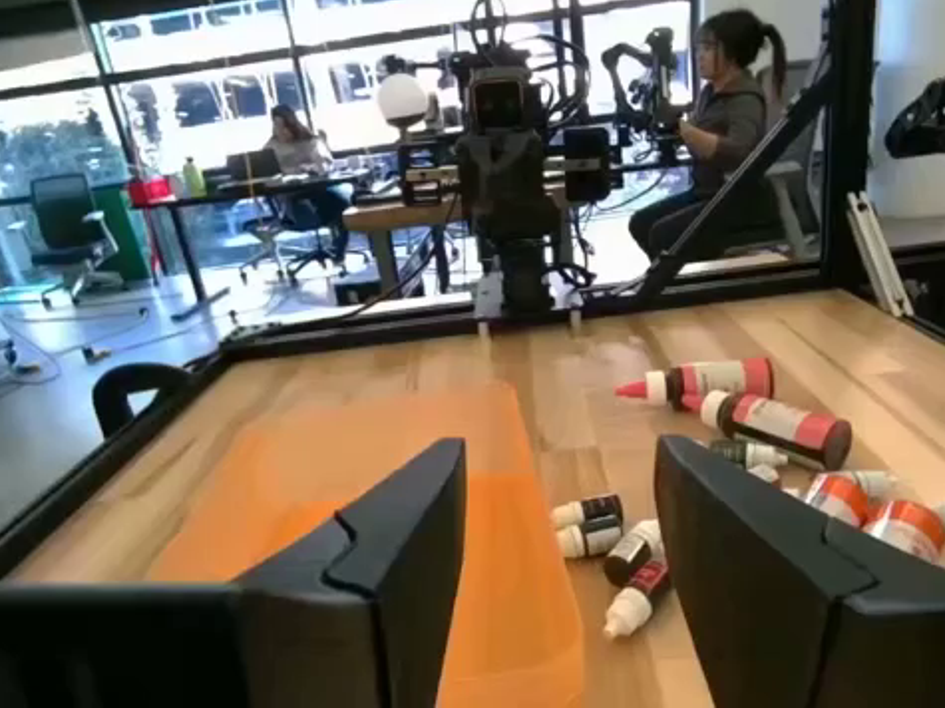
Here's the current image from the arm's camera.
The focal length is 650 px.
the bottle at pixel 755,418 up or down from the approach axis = down
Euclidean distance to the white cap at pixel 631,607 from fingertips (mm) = 229
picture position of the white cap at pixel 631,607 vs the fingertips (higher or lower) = lower
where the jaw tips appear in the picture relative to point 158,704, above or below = above
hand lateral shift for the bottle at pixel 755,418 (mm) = right 156
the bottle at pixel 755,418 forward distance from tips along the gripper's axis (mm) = 297
